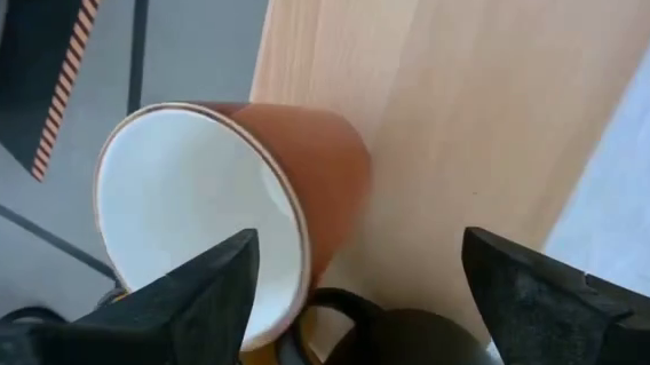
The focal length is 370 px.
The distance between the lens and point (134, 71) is 1521 mm.
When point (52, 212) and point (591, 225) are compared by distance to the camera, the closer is point (591, 225).
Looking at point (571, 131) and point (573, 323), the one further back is point (571, 131).
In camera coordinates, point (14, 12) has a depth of 1708 mm.
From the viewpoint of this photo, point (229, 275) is 82 mm away.
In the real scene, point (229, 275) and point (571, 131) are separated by 179 mm, point to point.
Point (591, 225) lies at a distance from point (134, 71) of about 1649 mm.
